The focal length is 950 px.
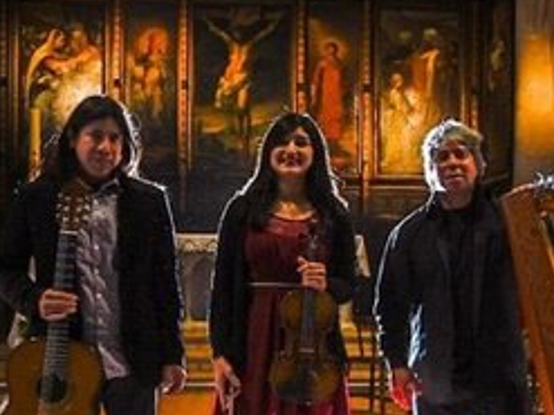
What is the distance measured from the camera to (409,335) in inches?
129

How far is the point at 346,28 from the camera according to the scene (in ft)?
47.7

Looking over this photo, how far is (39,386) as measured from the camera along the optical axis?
2908mm

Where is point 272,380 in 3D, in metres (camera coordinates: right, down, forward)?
(-0.01, 0.53, 2.90)

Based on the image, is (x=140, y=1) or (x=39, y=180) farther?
(x=140, y=1)

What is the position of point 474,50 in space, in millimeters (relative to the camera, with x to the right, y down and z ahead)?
(2954, -2336, 14359)

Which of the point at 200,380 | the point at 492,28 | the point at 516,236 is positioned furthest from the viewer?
the point at 492,28

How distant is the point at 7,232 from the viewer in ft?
10.4

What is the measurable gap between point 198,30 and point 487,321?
11926mm

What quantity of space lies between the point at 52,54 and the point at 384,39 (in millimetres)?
4952

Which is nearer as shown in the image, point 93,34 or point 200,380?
point 200,380

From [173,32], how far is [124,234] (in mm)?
11713

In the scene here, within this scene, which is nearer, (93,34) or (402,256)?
(402,256)

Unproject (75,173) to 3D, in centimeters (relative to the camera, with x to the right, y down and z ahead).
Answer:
(-68, -11, 321)

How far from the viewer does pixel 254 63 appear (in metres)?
14.5

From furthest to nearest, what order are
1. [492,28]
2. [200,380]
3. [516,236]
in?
[492,28] → [200,380] → [516,236]

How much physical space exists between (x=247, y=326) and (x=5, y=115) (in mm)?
11652

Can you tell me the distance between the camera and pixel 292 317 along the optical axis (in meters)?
2.89

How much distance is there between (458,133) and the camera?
10.4 feet

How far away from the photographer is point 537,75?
1279 centimetres

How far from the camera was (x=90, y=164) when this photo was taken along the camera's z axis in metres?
3.13

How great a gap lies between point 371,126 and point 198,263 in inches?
153

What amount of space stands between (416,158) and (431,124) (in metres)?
0.61
